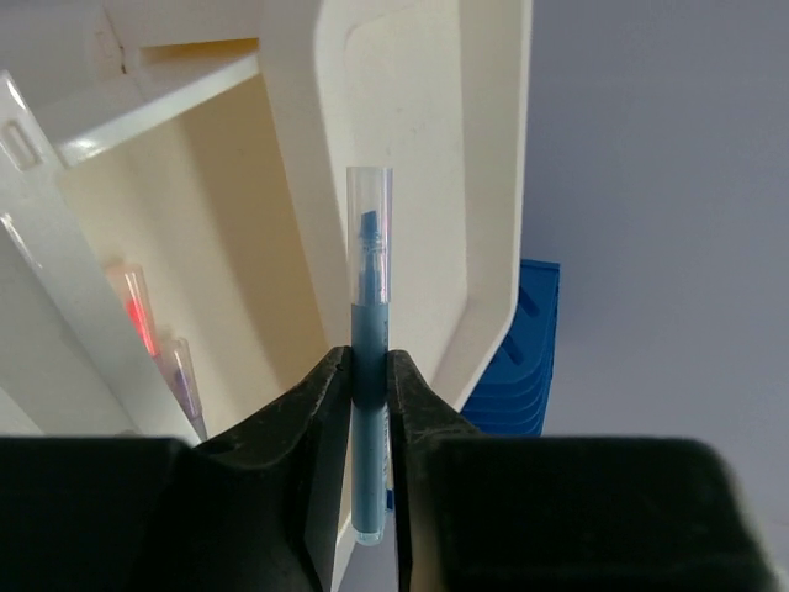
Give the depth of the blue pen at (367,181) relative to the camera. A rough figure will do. about 133 mm
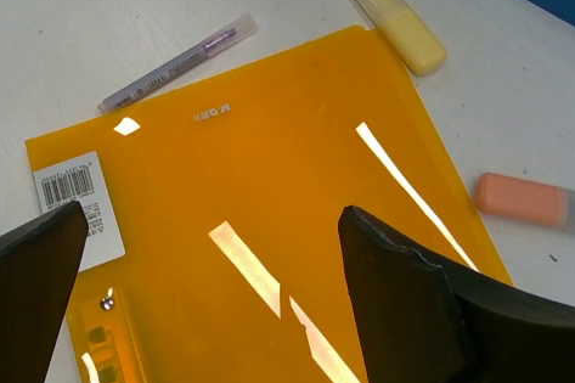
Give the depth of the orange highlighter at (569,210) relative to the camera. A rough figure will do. about 261 mm
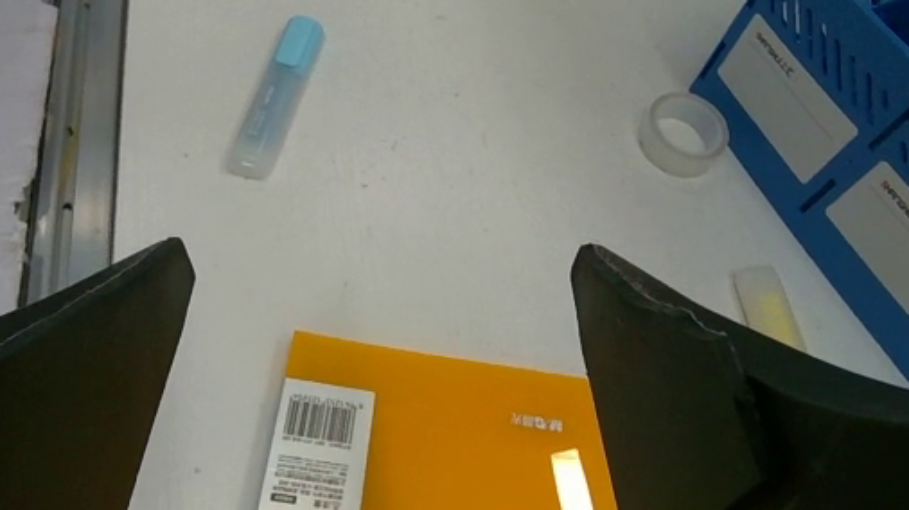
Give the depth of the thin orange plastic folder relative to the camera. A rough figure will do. about 312 mm
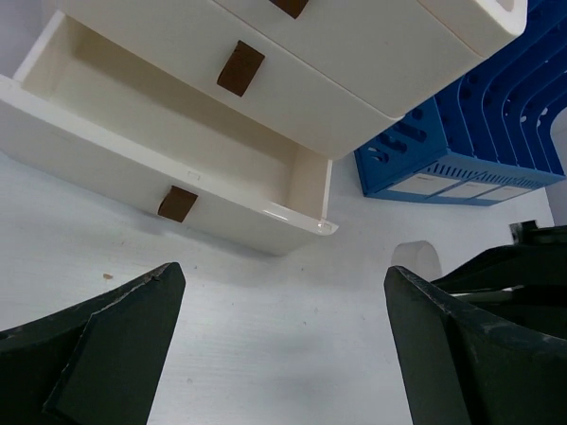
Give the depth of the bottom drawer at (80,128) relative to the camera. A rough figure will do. about 234 mm
